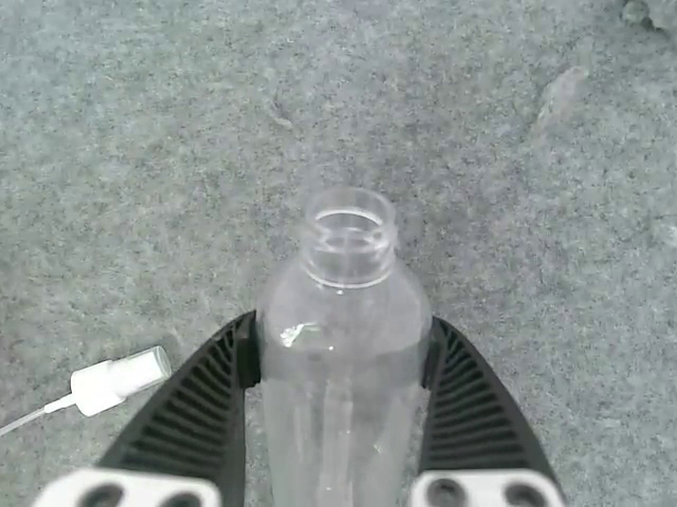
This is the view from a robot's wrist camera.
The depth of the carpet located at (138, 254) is 26.6 centimetres.
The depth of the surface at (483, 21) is 31.3 centimetres.
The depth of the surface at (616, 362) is 25.8 centimetres.
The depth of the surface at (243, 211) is 27.4 centimetres.
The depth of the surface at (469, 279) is 26.7 centimetres.
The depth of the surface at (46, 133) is 28.3 centimetres.
